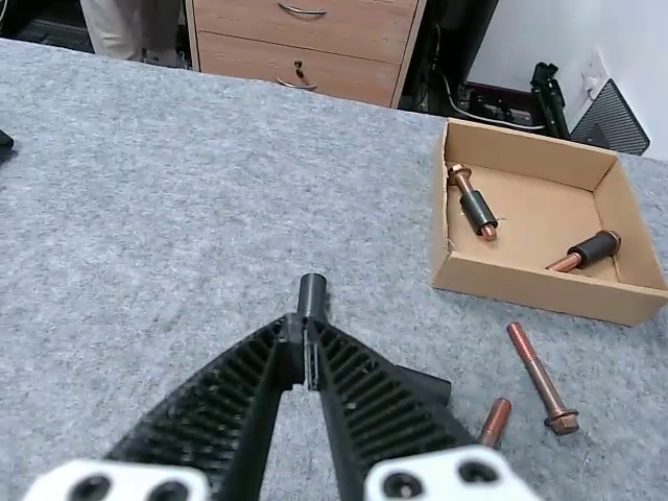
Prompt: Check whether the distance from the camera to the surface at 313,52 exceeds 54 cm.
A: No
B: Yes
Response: B: Yes

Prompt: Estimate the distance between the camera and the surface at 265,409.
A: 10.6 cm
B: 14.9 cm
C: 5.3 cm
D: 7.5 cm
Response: A: 10.6 cm

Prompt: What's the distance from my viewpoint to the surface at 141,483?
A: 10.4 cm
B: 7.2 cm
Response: B: 7.2 cm

